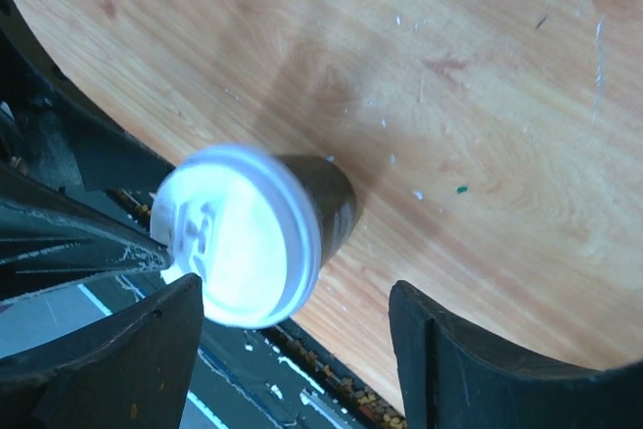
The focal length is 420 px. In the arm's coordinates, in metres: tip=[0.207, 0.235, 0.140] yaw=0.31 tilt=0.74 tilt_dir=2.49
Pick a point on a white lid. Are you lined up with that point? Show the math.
White lid: pixel (234, 206)
Where the gripper would land if lowered vertically: (400, 208)
Gap right in the picture ≈ -0.042 m
Gap up in the picture ≈ 0.019 m
Picture right, in the arm's axes = (cos(yaw), sin(yaw)) = (cos(0.31), sin(0.31)) = (0.952, 0.305)
Picture up, in the arm's axes = (-sin(yaw), cos(yaw)) = (-0.305, 0.952)
Move = gap right * picture right + gap up * picture up = -0.042 * (0.952, 0.305) + 0.019 * (-0.305, 0.952) = (-0.046, 0.005) m
Goal = tip + move = (0.207, 0.235) + (-0.046, 0.005) = (0.161, 0.240) m
Distance to move = sqrt((-0.046)^2 + 0.005^2) = 0.046 m
Lined up (within 0.02 m)? 0.046 >= 0.02, so no
